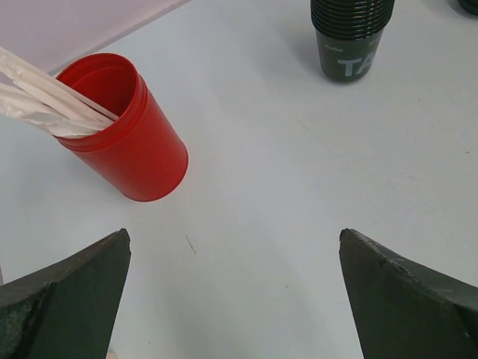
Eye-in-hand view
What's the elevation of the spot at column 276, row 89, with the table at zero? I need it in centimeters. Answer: 0.0 centimeters.
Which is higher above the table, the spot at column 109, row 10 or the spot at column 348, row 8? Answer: The spot at column 348, row 8.
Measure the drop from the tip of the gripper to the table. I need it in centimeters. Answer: 26.7 centimeters.
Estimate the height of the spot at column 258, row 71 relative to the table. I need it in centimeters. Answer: 0.0 centimeters.
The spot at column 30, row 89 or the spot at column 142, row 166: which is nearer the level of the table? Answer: The spot at column 142, row 166.
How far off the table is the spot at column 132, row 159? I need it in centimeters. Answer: 9.9 centimeters.
